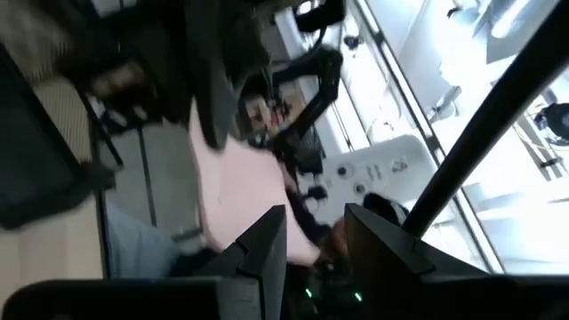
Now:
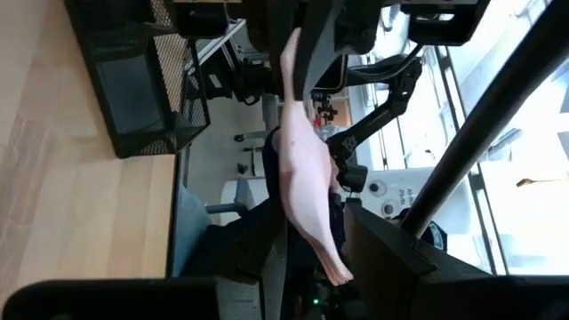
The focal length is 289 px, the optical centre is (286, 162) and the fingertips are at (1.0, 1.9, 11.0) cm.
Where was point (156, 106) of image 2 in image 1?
[58, 162]
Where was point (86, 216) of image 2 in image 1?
out of view
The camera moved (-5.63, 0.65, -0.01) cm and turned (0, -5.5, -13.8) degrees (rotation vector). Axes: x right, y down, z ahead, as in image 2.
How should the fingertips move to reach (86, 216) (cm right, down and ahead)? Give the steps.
Match in image 1: out of view, so can't triangulate
Depth ≈ 20.8 cm
Right of the camera ≈ -14.6 cm
Down from the camera ≈ 3.9 cm
Offset = (right, down, depth) − fingertips = (-14.6, 3.9, 20.8) − (1.0, 1.9, 11.0) = (-15.6, 2.0, 9.8) cm
Would closing now pinch that exact spot? no
